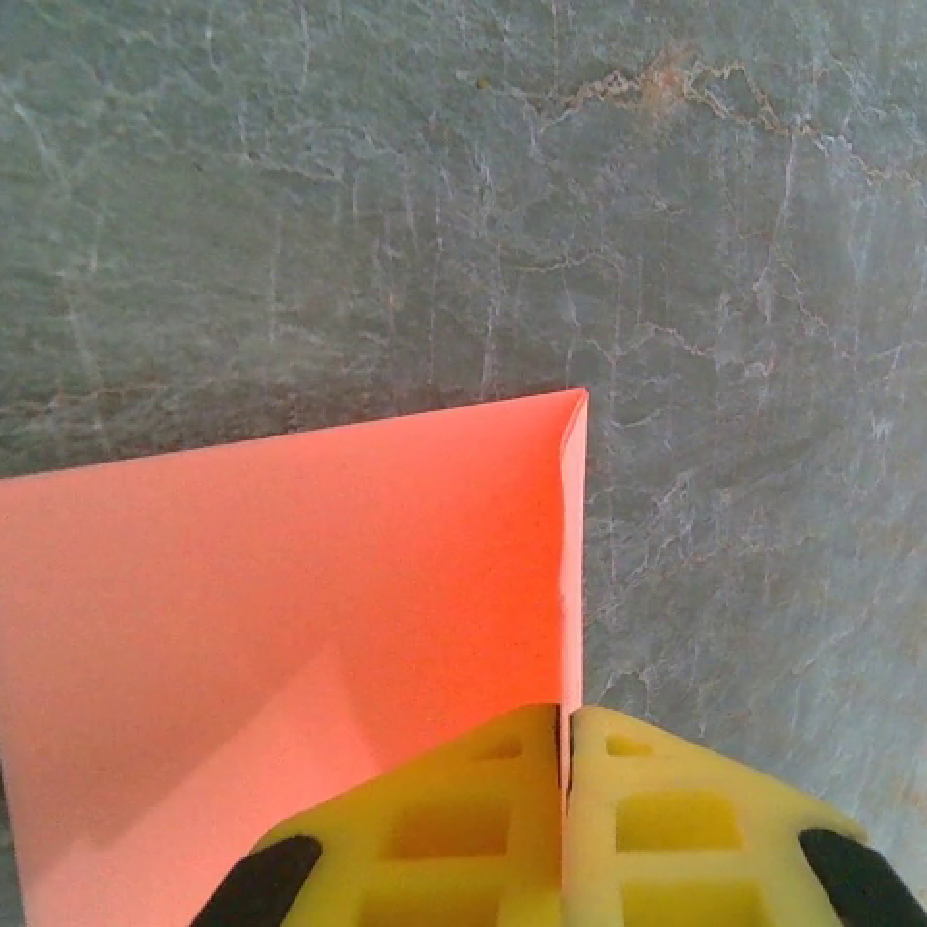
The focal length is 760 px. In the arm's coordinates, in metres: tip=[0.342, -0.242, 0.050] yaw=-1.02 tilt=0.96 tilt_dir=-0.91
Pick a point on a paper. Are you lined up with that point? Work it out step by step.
Paper: pixel (236, 628)
Going straight down, the gripper lands at: (399, 657)
Offset right in the picture ≈ -0.022 m
Offset up in the picture ≈ 0.016 m
Picture right, in the arm's axes = (cos(yaw), sin(yaw)) = (cos(-1.02), sin(-1.02)) = (0.523, -0.852)
Picture up, in the arm's axes = (-sin(yaw), cos(yaw)) = (0.852, 0.523)
Move = offset right × picture right + offset up × picture up = -0.022 × (0.523, -0.852) + 0.016 × (0.852, 0.523) = (0.002, 0.027) m
Goal = tip + move = (0.342, -0.242) + (0.002, 0.027) = (0.344, -0.215) m
Distance to move = √(0.002² + 0.027²) = 0.027 m
Lined up (within 0.02 m)? 0.027 ≥ 0.02, so no
